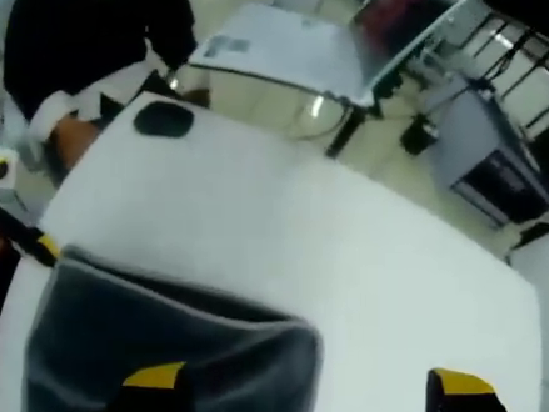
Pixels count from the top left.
range to the spot at pixel (x=123, y=212) = 30 cm
the spot at pixel (x=260, y=280) depth value = 30 cm
the spot at pixel (x=124, y=197) observed depth = 31 cm
the spot at pixel (x=497, y=236) z-depth = 185 cm
which farther the spot at pixel (x=375, y=125) or the spot at pixel (x=175, y=160) = the spot at pixel (x=375, y=125)
the spot at pixel (x=368, y=44) camera range = 35 cm
